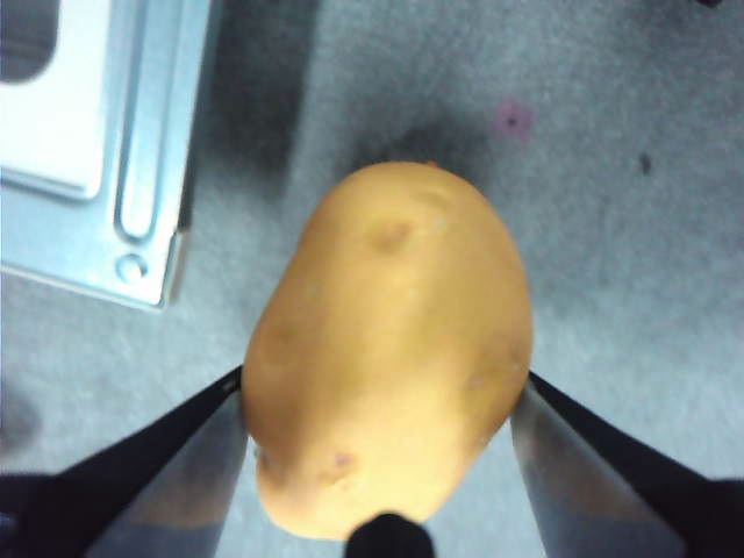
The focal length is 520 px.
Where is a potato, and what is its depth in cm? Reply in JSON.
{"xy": [386, 369], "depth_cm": 9.3}
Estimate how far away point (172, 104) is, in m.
0.110
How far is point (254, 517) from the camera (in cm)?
18.9
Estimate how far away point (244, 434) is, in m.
0.118
